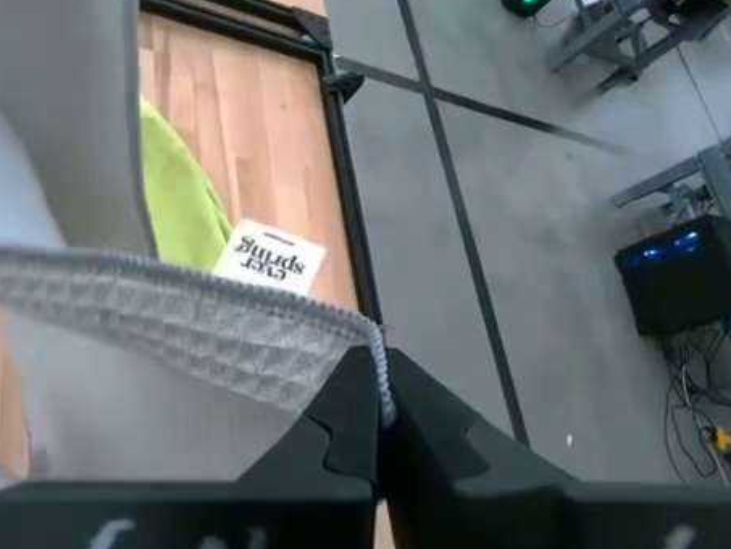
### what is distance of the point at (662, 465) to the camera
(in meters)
2.531 meters.

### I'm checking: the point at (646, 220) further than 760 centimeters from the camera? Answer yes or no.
No.

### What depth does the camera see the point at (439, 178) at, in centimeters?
232.3 centimeters.

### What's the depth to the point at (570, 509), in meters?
0.039 meters.

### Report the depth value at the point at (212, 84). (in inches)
25.8 inches.

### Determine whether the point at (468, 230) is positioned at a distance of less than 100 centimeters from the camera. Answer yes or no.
No.

